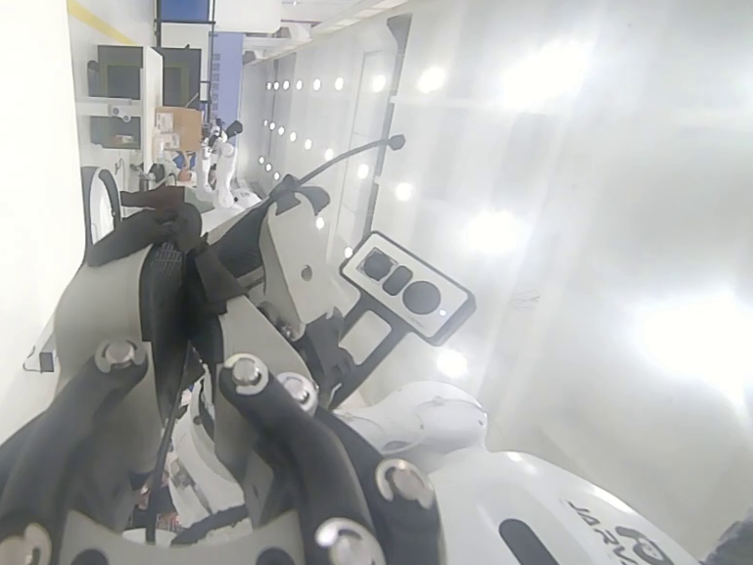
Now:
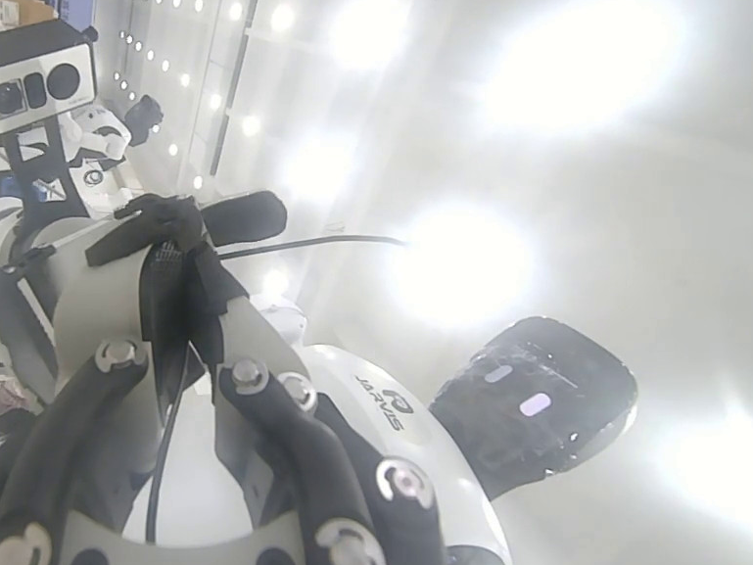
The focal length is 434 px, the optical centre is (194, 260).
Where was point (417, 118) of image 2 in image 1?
[628, 161]
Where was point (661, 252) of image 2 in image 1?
out of view
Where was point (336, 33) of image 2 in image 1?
[499, 84]
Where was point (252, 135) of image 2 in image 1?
[407, 200]
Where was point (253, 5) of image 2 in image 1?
[397, 73]
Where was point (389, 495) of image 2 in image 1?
on the gripper
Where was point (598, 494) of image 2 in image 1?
out of view
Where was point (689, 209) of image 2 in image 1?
out of view
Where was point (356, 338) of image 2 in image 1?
[576, 439]
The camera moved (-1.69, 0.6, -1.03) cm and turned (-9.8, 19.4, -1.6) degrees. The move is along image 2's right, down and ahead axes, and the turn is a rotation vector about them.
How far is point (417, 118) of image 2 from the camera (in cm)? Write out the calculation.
Same point in image 1: (628, 161)
Lens distortion: small
With the camera's turn undone = (628, 161) rotated by (9.8, -19.4, 1.6) degrees = (416, 119)
Disparity in x = 416 - 417 = -1 px, too small to triangulate
Depth: about 368.1 cm
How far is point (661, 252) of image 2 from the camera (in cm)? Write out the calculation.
Same point in image 1: out of view, so can't triangulate
Depth: about 226.6 cm
